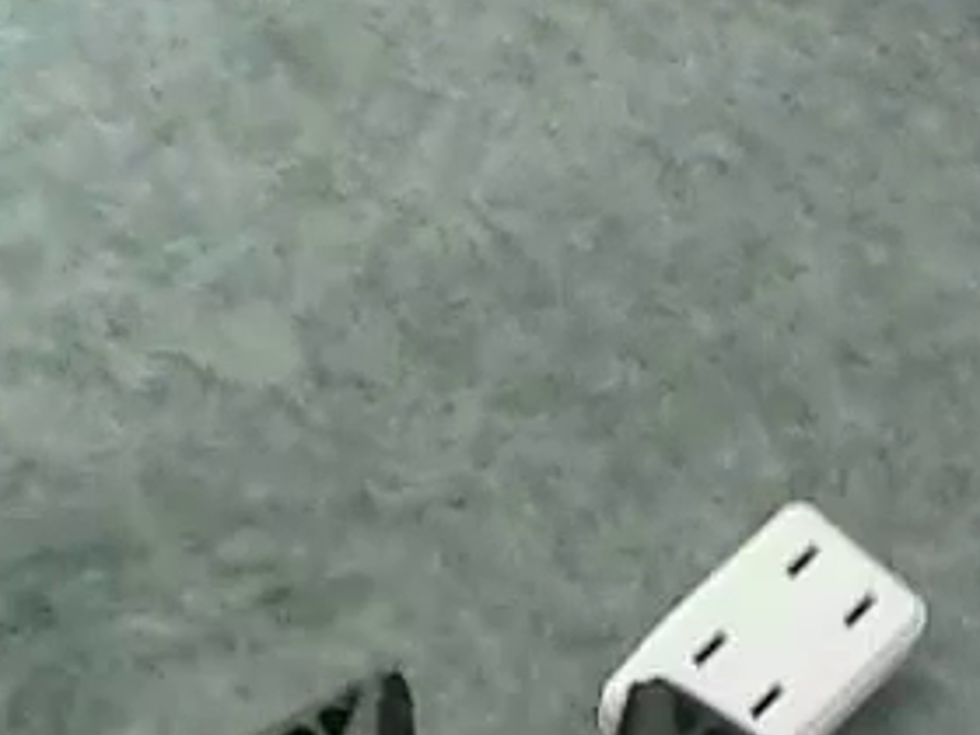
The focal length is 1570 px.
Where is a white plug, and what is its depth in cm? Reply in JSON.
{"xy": [799, 628], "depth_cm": 26.1}
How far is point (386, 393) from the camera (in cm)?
29.7
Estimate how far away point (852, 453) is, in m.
0.307
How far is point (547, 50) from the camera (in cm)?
35.5
